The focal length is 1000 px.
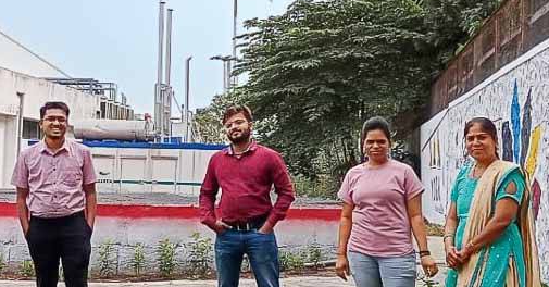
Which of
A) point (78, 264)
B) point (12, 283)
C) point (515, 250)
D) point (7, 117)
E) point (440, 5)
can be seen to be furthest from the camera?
point (7, 117)

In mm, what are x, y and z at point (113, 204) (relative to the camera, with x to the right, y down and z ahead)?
(-1971, 753, 12302)

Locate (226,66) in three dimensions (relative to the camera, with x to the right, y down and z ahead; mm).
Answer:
(-1602, -2577, 33521)

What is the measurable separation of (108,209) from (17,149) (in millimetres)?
25788

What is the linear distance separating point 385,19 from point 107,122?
14.7 m

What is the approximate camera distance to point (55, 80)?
4295 centimetres

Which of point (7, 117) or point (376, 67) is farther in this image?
point (7, 117)

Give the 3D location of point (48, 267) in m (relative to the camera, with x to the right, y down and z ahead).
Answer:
(-1.46, 0.80, 6.49)

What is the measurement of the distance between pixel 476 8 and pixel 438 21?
140 inches

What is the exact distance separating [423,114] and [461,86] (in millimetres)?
8215

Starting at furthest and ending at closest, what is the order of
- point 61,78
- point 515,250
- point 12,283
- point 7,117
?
point 61,78, point 7,117, point 12,283, point 515,250

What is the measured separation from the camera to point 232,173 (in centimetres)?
650

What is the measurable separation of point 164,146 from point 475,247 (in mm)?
21883

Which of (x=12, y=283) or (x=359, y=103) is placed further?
(x=359, y=103)

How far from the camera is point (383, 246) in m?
5.80

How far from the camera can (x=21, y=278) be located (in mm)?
11852

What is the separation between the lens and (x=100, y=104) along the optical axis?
156 feet

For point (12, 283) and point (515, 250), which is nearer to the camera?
point (515, 250)

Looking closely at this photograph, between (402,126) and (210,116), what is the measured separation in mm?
19250

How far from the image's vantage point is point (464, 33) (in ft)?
78.6

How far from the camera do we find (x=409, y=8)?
84.6 feet

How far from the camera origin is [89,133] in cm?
3587

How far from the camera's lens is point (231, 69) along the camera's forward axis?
100 ft
